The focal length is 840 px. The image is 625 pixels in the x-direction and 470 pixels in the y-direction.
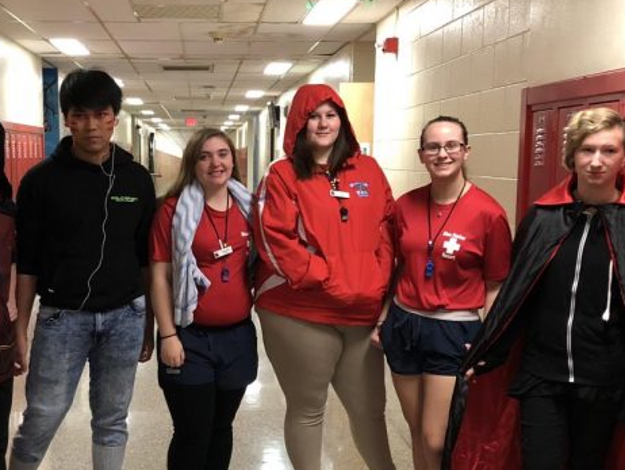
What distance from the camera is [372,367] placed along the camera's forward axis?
9.25ft

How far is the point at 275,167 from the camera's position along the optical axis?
8.88ft

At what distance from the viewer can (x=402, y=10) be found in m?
6.33

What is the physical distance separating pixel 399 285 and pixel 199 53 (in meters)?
6.44

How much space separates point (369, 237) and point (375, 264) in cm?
9

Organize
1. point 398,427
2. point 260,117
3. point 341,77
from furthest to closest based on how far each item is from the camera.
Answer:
point 260,117
point 341,77
point 398,427

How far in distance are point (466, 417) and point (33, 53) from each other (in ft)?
24.6

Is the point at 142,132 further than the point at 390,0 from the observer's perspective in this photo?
Yes

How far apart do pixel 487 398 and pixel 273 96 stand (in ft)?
38.0

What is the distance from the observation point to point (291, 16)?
664cm

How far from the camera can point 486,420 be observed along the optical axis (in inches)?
104

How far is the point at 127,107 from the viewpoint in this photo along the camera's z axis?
15999 mm

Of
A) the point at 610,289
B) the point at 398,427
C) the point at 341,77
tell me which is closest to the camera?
the point at 610,289

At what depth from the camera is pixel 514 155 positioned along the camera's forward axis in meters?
4.02

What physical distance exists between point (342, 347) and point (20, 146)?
20.1ft

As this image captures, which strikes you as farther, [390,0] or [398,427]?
[390,0]

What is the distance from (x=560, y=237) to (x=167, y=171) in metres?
27.2

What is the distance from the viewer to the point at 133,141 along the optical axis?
19.9m

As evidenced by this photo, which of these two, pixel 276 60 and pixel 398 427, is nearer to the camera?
pixel 398 427

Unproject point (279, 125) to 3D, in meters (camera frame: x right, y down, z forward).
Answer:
(-0.54, -1.70, 13.27)

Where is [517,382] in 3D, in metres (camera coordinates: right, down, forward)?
(0.58, 0.43, 2.45)

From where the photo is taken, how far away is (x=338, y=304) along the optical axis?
2660mm

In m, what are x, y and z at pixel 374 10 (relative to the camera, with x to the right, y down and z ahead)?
(0.44, -1.66, 6.49)
